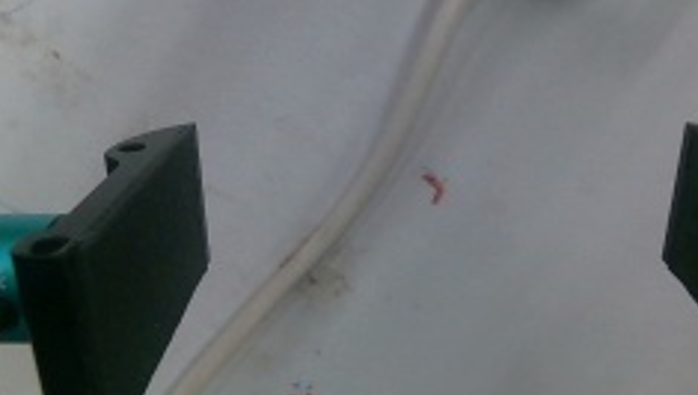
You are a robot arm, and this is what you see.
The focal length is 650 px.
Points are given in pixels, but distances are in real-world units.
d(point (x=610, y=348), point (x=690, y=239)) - 13.7 cm
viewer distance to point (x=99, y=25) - 22.3 cm
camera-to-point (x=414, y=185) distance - 22.5 cm
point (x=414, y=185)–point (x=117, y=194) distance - 14.9 cm
